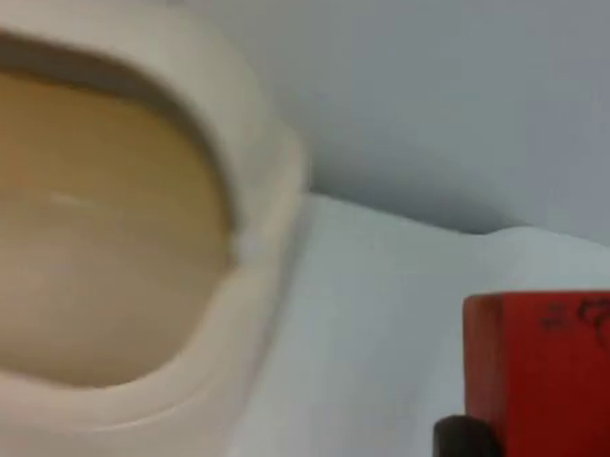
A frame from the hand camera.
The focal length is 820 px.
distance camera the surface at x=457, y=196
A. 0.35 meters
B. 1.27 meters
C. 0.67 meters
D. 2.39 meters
C.
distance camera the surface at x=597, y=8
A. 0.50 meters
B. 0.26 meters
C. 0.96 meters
A.
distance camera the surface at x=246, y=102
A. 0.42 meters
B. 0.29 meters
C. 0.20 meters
A.
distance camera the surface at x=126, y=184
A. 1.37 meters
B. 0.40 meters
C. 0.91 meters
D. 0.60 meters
D.
